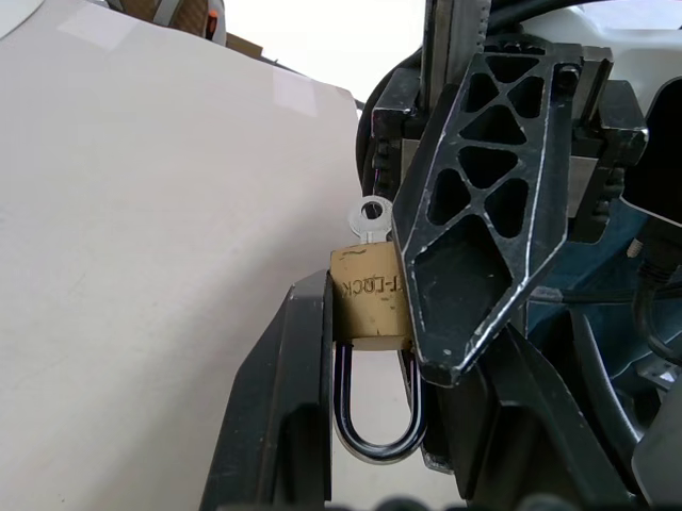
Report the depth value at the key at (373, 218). Somewhere near 10.9 cm.
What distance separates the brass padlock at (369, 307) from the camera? About 8.5 cm from the camera.
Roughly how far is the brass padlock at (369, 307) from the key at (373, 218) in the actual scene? I'd say 3.1 cm.
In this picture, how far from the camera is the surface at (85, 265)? I'd say 24.9 cm.
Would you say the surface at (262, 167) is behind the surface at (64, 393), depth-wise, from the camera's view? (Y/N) Y
